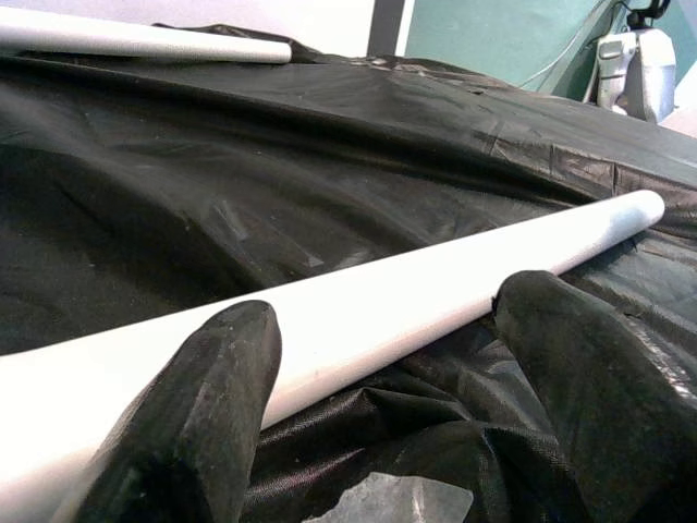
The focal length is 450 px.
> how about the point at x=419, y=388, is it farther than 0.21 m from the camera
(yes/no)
No.
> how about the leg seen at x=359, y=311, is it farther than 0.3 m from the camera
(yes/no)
No.
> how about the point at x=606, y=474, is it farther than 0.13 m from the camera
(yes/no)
No.
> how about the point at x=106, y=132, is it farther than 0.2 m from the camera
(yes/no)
Yes.
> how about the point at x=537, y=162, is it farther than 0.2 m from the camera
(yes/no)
Yes.
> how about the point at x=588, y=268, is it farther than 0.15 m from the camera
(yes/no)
Yes.
